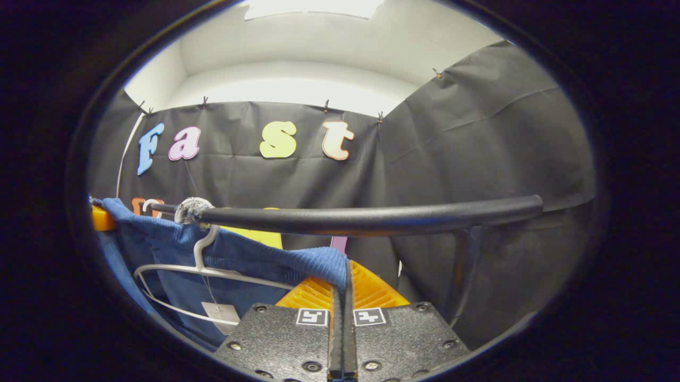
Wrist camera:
- What's nearer the camera in this picture, the spot at (403, 285) or the spot at (417, 270)? Answer in a sentence.
- The spot at (417, 270) is nearer the lens.
- Q: distance between the spot at (403, 285) and the spot at (417, 305)? Tell me briefly.
- Just about 29.9 in.
- Between the spot at (456, 164) and the spot at (281, 136), what's the distance? Answer in a sentence.
- They're about 27.4 in apart.
- depth of the spot at (456, 164)
Tell me briefly.
- Roughly 16.5 in.
- Depth reading at the spot at (417, 305)? Tell me briefly.
- Estimated at 2.6 in.
- Would you say the spot at (354, 98) or the spot at (406, 289) is farther from the camera? Answer in a sentence.
- I think the spot at (354, 98).
